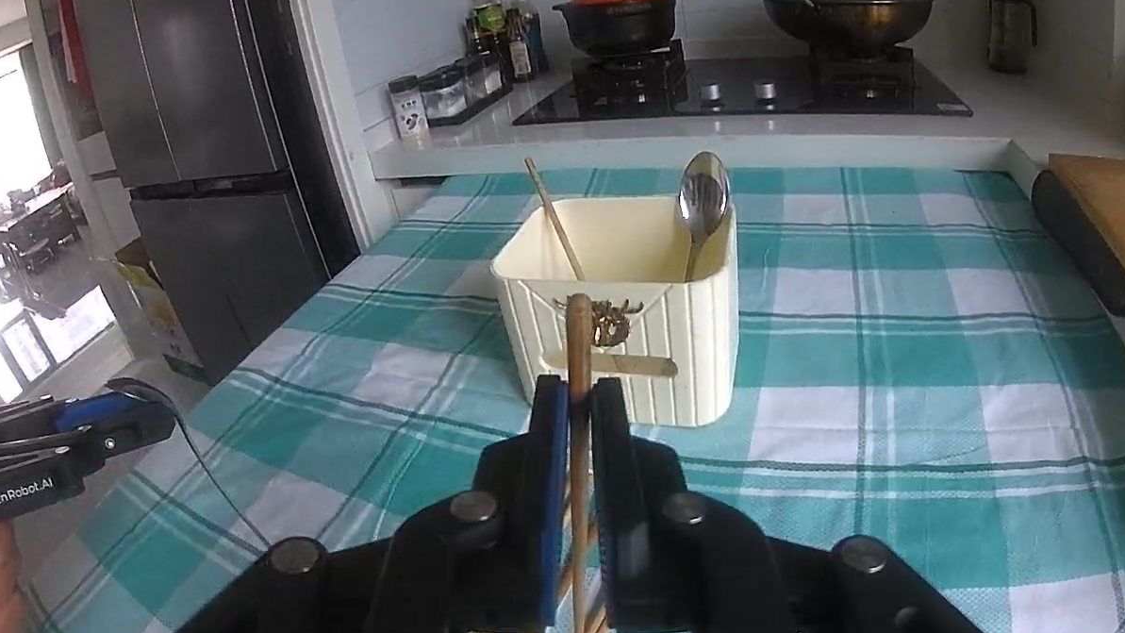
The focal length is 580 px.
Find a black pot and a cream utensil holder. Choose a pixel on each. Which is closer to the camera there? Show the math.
Black pot: pixel (634, 25), depth ≈ 99.1 cm
Cream utensil holder: pixel (629, 242), depth ≈ 47.6 cm
Depths: 47.6 < 99.1
Closer: cream utensil holder
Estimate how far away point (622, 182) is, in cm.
80.6
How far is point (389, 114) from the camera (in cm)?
105.0
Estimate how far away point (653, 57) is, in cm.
103.6
